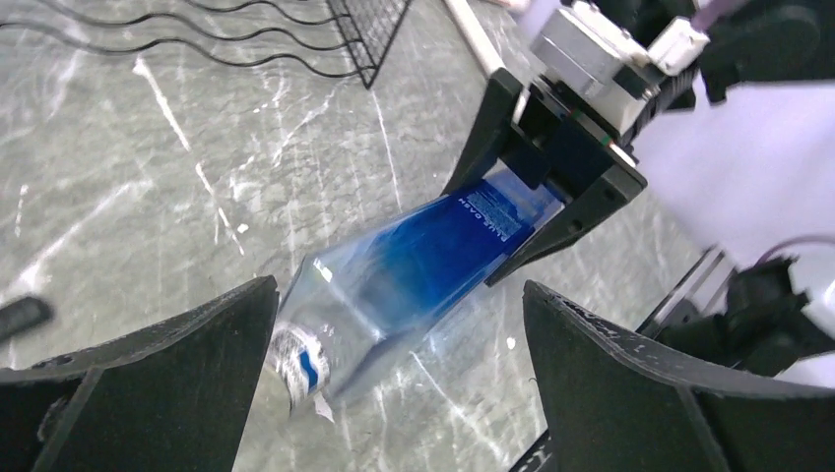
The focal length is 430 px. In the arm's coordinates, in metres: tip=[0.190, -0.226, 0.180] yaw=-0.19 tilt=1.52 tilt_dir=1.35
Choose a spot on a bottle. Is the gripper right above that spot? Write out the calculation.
Bottle: pixel (375, 287)
Spot straight below the gripper: (362, 324)
Error right in the image ≈ 0.006 m
Error up in the image ≈ 0.021 m
Image right, in the arm's axes = (cos(yaw), sin(yaw)) = (cos(-0.19), sin(-0.19)) = (0.982, -0.189)
Image up, in the arm's axes = (-sin(yaw), cos(yaw)) = (0.189, 0.982)
Move = error right × image right + error up × image up = 0.006 × (0.982, -0.189) + 0.021 × (0.189, 0.982) = (0.010, 0.019) m
New position = tip + move = (0.190, -0.226) + (0.010, 0.019) = (0.200, -0.207) m
Length of the move = √(0.010² + 0.019²) = 0.021 m
Lined up (within 0.02 m)? 0.021 ≥ 0.02, so no
